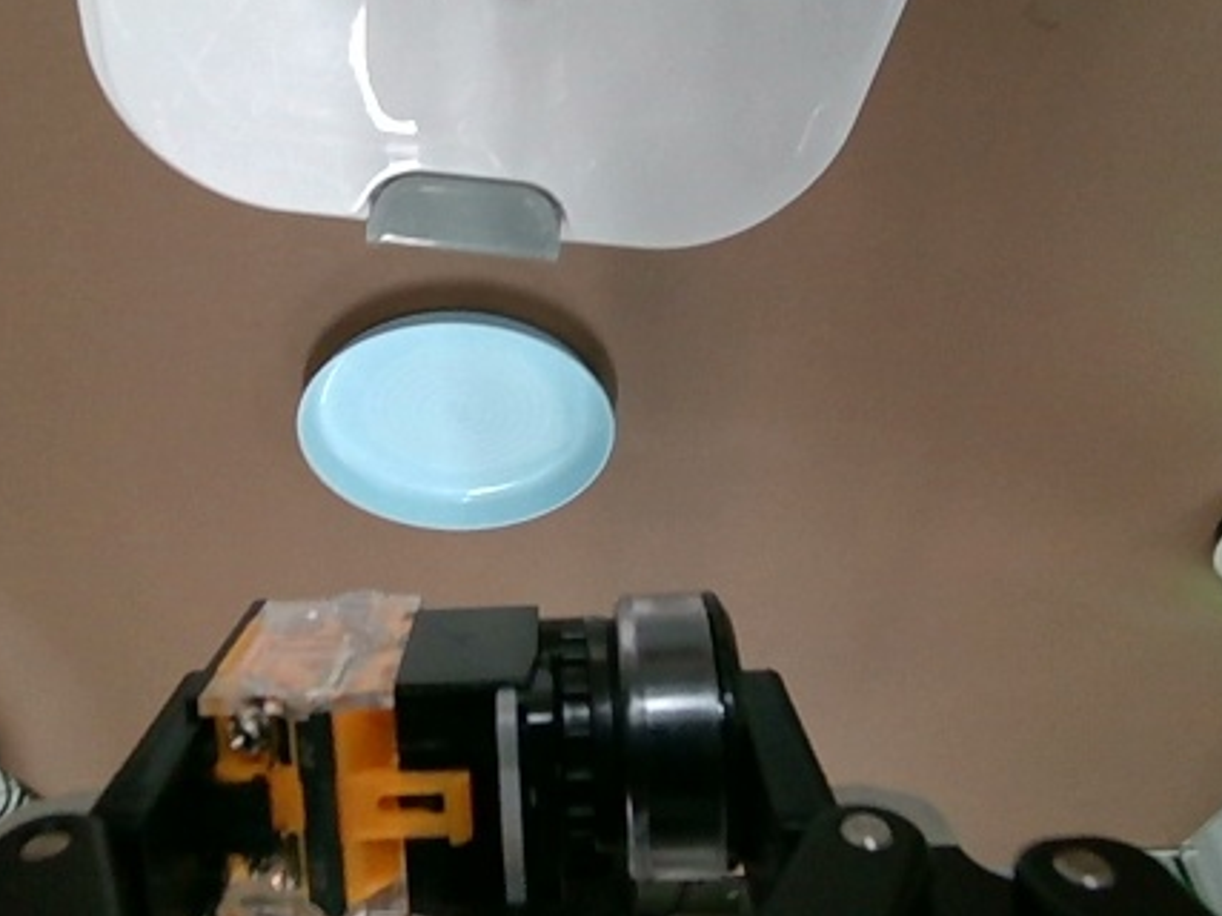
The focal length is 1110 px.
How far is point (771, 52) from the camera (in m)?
0.34
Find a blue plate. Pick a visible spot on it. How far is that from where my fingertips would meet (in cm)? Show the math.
Where the fingertips would meet: at (482, 711), depth ~ 16.4 cm
Blue plate: at (450, 419), depth ~ 67.1 cm
Forward = object depth - fingertip depth = 67.1 - 16.4 = 50.7 cm
Right of the fingertips ~ -5.2 cm
Down from the fingertips ~ 0.8 cm
Total distance = sqrt(forward**2 + right**2 + down**2) = sqrt(50.7**2 + (-5.2)**2 + 0.8**2) = 51.0 cm
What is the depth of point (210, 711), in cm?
13.8
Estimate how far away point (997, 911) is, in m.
0.10
